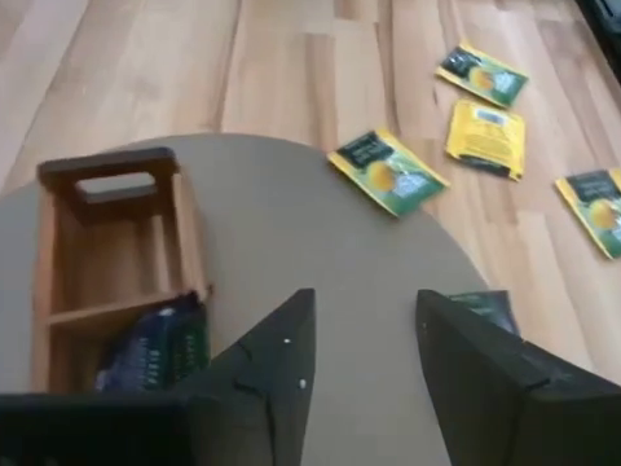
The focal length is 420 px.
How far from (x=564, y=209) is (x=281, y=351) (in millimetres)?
328

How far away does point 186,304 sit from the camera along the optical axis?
203 millimetres

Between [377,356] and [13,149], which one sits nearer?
[377,356]

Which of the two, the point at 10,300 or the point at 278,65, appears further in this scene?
the point at 278,65

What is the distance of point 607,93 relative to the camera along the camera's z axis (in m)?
0.399

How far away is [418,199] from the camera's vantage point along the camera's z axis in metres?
0.307

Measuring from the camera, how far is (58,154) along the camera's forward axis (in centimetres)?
30.9

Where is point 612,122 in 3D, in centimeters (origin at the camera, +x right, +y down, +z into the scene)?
(28.6, -10.4, 37.9)

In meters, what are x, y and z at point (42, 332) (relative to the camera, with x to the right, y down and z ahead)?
(-0.123, 0.046, 0.198)

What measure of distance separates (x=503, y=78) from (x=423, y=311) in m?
0.370

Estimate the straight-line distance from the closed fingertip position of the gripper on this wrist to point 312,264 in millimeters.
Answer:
171

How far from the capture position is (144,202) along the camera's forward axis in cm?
26.2

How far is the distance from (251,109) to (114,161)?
0.477 ft

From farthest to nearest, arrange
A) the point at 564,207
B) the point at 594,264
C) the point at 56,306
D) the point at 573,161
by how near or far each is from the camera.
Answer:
1. the point at 573,161
2. the point at 564,207
3. the point at 594,264
4. the point at 56,306

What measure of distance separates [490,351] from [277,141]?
28.1 cm

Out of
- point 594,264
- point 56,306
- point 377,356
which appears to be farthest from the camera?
point 594,264

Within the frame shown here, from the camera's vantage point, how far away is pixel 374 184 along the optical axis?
1.016ft

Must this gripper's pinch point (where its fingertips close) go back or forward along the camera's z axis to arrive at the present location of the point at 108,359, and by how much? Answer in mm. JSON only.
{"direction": "forward", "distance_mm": 102}

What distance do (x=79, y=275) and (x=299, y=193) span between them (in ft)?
0.487

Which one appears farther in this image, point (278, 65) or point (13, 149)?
point (278, 65)

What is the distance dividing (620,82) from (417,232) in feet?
0.994

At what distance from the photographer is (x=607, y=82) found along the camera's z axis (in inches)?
16.06

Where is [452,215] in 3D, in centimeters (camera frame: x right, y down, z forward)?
(10.7, -1.3, 31.0)

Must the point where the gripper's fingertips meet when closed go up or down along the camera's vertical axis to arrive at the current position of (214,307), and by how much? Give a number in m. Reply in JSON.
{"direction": "down", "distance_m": 0.026}

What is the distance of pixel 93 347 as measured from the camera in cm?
22.8

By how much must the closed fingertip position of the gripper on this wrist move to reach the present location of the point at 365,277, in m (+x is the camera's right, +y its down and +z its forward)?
(0.021, 0.010, 0.168)

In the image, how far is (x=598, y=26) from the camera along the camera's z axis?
0.444 metres
